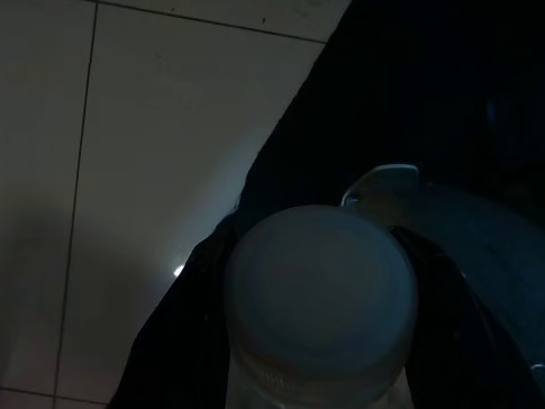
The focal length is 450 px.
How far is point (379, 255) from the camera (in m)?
0.085
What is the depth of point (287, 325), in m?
0.079
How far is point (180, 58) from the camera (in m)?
0.641
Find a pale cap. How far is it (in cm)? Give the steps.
Location: (319, 296)
Opposite edges: (226, 311), (415, 311)
Size in the image = 415 - 226 = 189 px
Actual size ≈ 3.4 cm
Depth = focal length * actual size / size in the image = 450 * 3.4 / 189 = 8.1 cm
